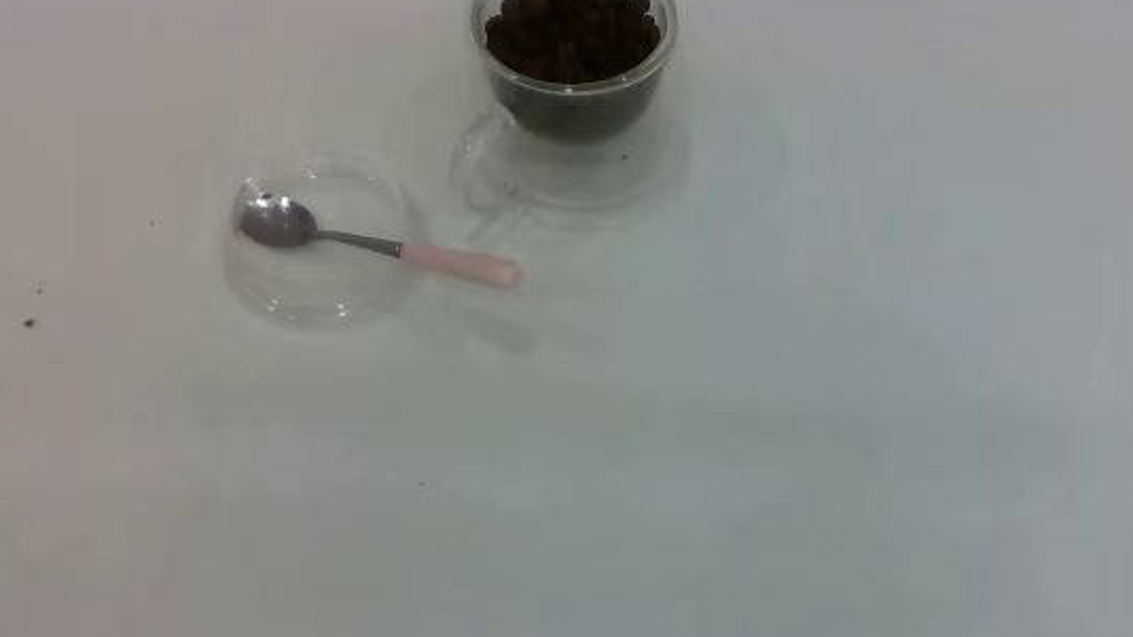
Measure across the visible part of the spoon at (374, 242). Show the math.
Actual size ≈ 12.8 cm
Endpoints: (241, 213), (520, 275)
Size in pixels = √((520 - 241)² + (275 - 213)²) = 286 px
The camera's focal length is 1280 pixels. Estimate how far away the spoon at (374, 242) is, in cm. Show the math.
Depth = focal length × actual size / size in pixels = 1280 × 12.8 / 286 = 57.3 cm
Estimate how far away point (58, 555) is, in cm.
49.8
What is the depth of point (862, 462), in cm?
53.1
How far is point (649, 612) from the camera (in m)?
0.495
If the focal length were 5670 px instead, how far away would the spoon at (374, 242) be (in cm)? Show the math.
Depth = focal length × actual size / size in pixels = 5670 × 12.8 / 286 = 253.8 cm
